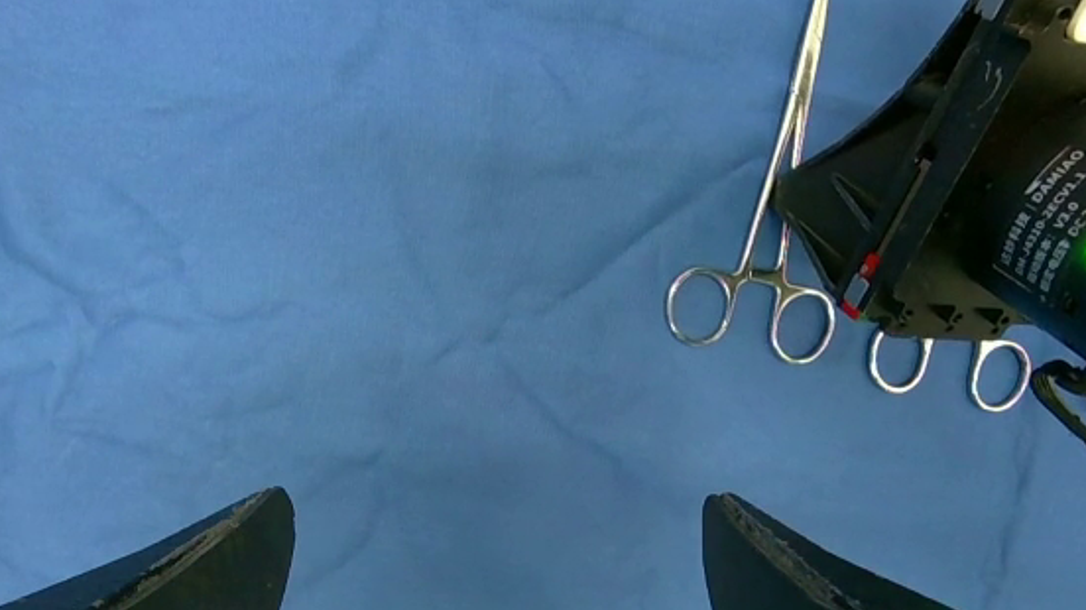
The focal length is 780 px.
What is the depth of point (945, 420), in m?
0.329
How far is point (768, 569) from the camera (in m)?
0.111
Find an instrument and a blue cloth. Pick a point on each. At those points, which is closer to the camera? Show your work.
Instrument: at (898, 388), depth ≈ 32.2 cm
Blue cloth: at (329, 217), depth ≈ 28.0 cm
Depths: 28.0 < 32.2
Closer to the camera: blue cloth
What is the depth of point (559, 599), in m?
0.312
